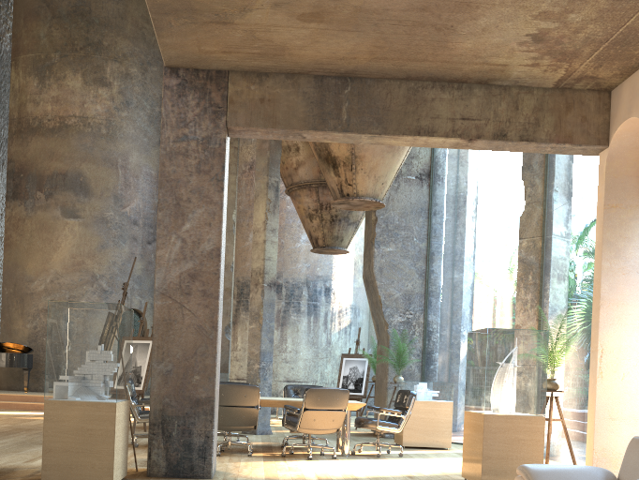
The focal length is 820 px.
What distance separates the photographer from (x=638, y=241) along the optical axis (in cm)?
819

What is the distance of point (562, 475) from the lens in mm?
4929

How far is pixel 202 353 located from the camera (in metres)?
7.65

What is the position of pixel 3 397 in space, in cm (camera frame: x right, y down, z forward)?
(-722, 353, 1820)

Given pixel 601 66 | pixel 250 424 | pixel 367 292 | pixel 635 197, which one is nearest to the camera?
pixel 601 66

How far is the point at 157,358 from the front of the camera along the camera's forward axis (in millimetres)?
7609

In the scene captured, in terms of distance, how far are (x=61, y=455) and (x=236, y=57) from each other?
3847 mm

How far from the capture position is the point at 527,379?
61.1 metres

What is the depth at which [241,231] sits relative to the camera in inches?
854

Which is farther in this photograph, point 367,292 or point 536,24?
point 367,292

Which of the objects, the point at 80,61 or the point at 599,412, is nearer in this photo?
the point at 599,412

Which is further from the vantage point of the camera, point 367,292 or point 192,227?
point 367,292

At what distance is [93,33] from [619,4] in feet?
58.2

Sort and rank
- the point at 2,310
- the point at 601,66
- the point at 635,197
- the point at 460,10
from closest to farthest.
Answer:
the point at 460,10, the point at 601,66, the point at 635,197, the point at 2,310

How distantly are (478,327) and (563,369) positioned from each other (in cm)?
447

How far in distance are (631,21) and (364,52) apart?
2145 millimetres

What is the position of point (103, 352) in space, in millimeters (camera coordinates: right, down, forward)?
(-7113, 3671, 26652)

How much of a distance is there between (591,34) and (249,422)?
5531 millimetres

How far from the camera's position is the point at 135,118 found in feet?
73.0

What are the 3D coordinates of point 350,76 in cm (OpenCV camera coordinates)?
(29, -151, 816)

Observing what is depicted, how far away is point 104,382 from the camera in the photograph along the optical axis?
2736cm

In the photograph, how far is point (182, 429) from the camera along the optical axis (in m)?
7.52

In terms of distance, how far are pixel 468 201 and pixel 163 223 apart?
23.2 metres
